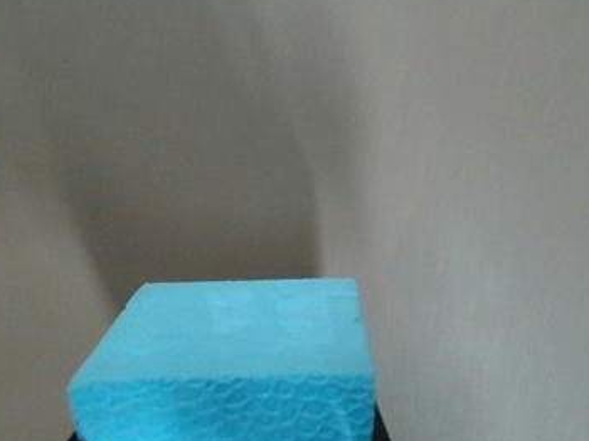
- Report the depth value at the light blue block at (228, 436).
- 12.3 centimetres.
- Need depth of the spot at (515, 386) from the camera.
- 22.2 centimetres.
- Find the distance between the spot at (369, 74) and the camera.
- 19.8 centimetres.
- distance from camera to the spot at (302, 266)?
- 21.3 centimetres.
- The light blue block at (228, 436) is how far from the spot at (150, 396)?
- 1.6 centimetres.
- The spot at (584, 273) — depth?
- 21.2 centimetres.
